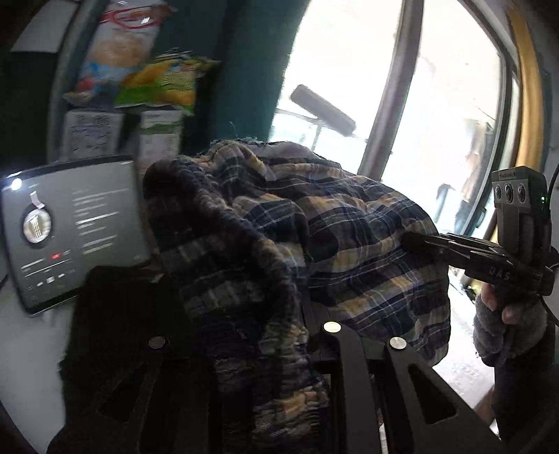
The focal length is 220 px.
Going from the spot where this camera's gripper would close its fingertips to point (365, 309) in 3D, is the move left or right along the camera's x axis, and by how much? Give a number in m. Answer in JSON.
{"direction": "right", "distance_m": 0.055}

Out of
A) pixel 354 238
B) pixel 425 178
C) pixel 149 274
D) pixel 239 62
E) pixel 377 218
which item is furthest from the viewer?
pixel 425 178

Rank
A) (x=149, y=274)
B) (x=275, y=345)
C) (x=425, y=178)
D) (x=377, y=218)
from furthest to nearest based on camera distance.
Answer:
1. (x=425, y=178)
2. (x=149, y=274)
3. (x=377, y=218)
4. (x=275, y=345)

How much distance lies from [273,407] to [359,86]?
881 millimetres

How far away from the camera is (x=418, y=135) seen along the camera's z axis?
6.044 feet

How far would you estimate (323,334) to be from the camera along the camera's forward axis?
0.244 feet

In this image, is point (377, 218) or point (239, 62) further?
point (239, 62)

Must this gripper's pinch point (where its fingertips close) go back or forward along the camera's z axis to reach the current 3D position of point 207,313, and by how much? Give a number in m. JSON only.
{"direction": "back", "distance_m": 0.055}

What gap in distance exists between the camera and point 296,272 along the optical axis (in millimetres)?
90

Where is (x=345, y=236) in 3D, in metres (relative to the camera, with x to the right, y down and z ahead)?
(0.044, 0.004, 0.136)

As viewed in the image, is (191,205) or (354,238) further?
(354,238)

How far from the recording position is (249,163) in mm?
125

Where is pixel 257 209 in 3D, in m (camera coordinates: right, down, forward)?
(-0.010, -0.011, 0.104)

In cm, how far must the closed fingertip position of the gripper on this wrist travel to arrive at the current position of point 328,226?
5.0

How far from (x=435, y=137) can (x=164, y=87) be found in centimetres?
239.8

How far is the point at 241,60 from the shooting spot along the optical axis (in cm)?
29.6

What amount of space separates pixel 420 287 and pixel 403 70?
2.174 feet

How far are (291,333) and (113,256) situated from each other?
281 millimetres

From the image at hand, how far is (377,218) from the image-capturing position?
0.162m

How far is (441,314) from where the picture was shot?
14.9 cm

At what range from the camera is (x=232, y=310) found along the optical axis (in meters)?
0.078

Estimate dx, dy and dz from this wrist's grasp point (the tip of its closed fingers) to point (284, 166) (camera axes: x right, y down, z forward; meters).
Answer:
(0.005, -0.081, 0.018)

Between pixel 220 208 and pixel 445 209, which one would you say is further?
pixel 445 209

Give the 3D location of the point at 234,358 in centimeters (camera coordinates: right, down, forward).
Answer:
(-1.5, 4.5, 6.5)

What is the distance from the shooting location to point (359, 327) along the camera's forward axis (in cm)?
11.1

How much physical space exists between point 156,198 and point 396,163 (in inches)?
103.42

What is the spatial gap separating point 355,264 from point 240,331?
3.59 inches
